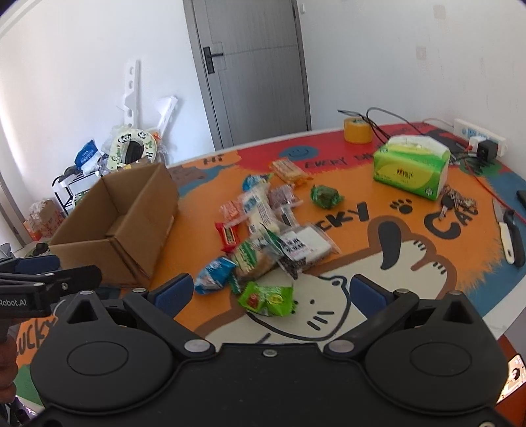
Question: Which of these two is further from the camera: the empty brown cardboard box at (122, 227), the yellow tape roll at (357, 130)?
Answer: The yellow tape roll.

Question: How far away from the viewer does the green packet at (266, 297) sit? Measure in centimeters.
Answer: ~24.7 centimeters.

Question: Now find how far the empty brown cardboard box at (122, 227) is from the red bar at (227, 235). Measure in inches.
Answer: ~5.9 inches.

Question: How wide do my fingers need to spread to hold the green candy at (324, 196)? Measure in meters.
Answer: ~0.035 meters.

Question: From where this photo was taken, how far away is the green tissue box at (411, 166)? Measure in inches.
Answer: ~14.2 inches.

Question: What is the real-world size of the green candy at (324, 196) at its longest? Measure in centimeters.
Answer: ~5.2 centimeters.

